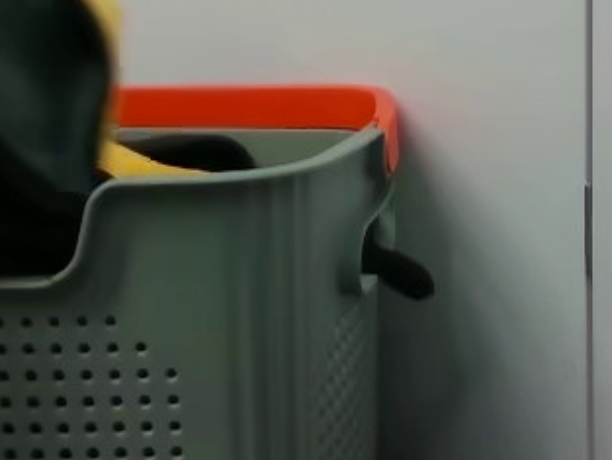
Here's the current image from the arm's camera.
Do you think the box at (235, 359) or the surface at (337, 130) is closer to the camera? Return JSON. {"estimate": "box at (235, 359)"}
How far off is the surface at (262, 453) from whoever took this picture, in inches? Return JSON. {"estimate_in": 17.7}
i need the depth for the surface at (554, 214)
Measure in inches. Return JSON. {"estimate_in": 21.7}
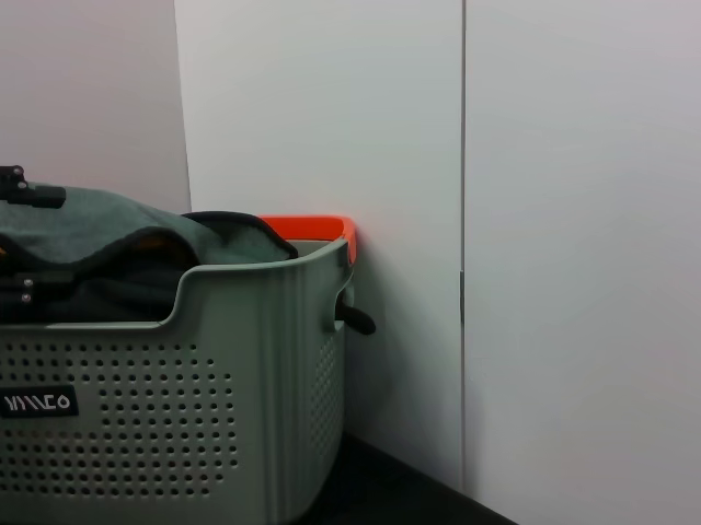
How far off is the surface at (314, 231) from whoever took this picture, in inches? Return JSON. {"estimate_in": 25.0}
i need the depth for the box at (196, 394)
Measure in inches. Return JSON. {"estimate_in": 17.1}
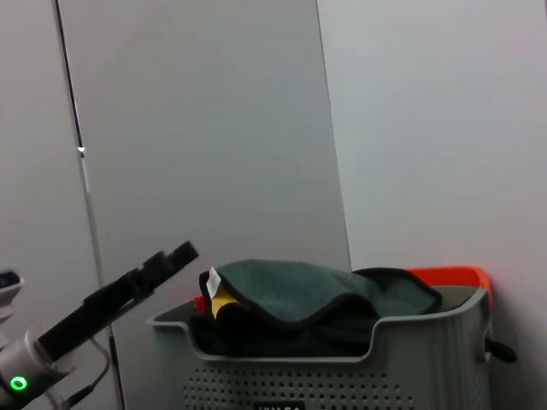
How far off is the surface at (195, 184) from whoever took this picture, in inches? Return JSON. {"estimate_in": 31.0}
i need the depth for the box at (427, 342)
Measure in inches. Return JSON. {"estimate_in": 17.8}
